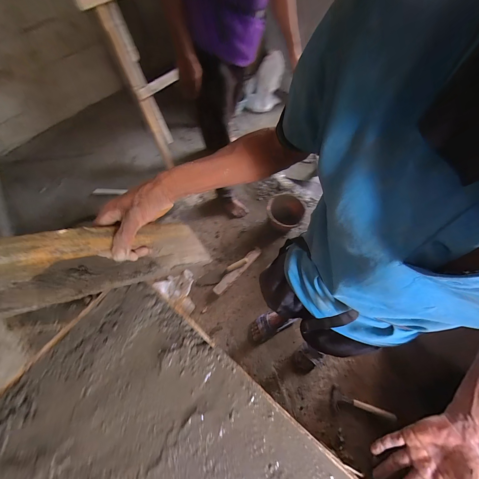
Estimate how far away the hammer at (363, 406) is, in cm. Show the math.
Opposite edges: (330, 388), (396, 420)
True size parallel to the image plane ~ 34.3 cm
Size in pixels = sqrt((396 - 330)**2 + (420 - 388)**2) = 73 px
Focal length ~ 240 px
Distance = focal length * true size / size in pixels = 240 * 34.3 / 73 = 112.8 cm
